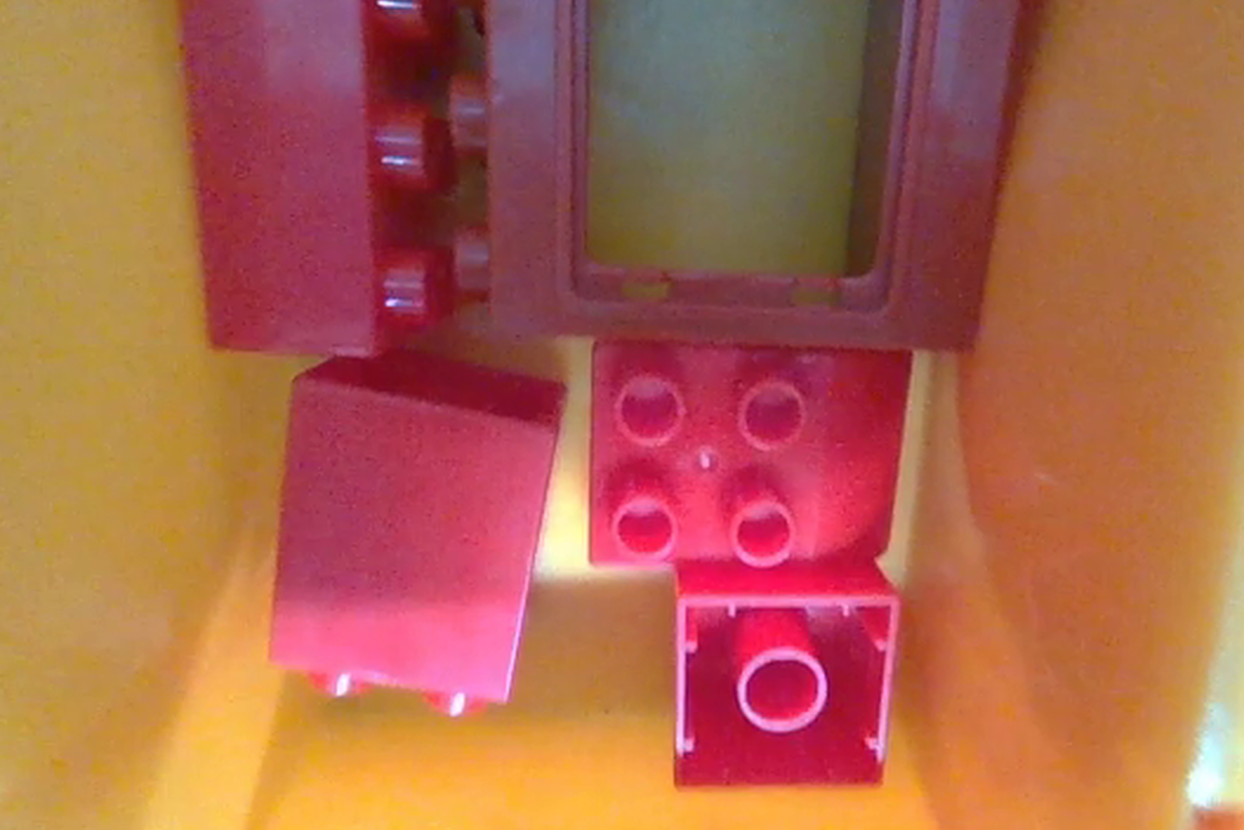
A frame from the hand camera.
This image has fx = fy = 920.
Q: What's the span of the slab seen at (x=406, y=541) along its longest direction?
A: 1.7 inches
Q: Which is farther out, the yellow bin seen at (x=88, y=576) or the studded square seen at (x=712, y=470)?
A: the studded square
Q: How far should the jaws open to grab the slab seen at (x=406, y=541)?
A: 1.2 inches
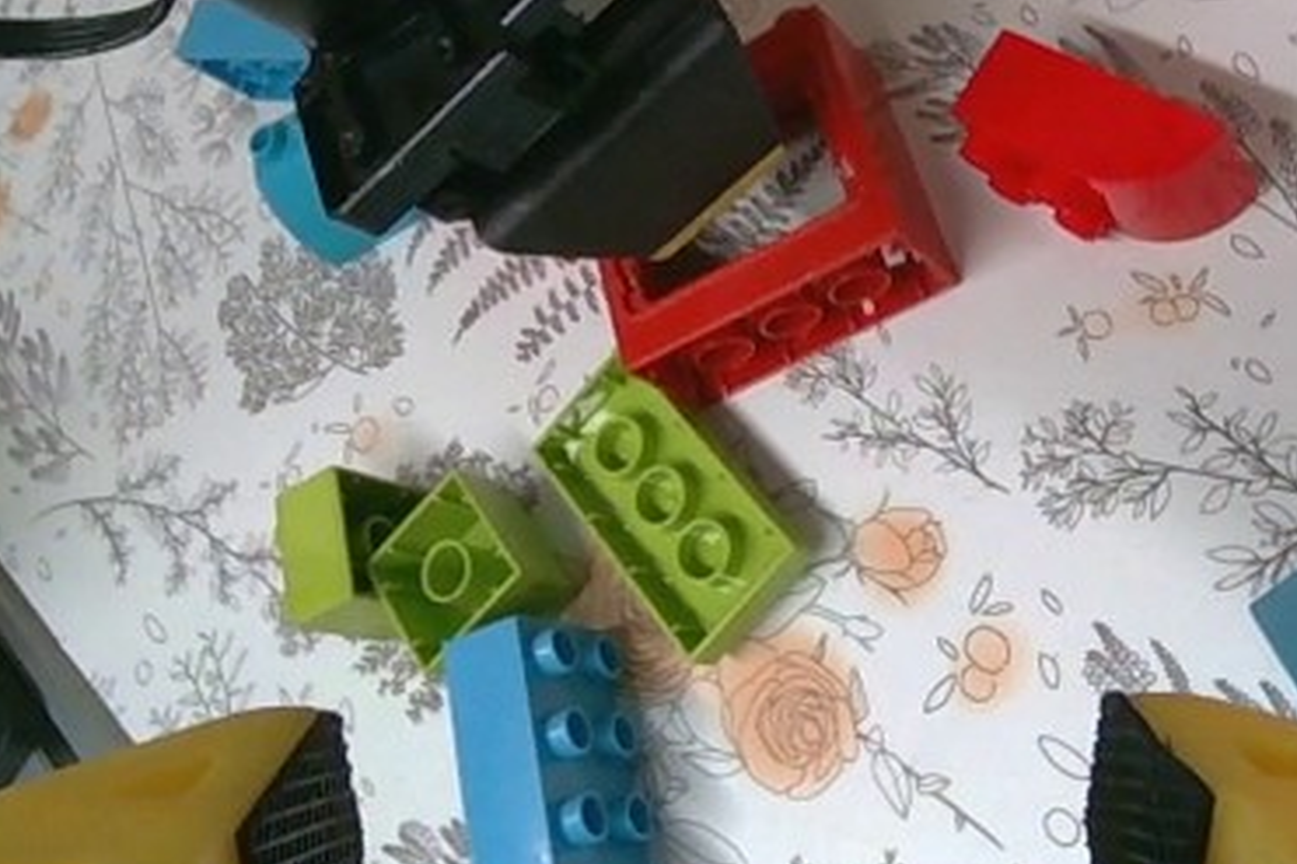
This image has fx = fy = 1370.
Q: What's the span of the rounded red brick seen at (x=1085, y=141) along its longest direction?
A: 2.2 inches
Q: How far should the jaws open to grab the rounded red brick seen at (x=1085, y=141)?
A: 1.2 inches
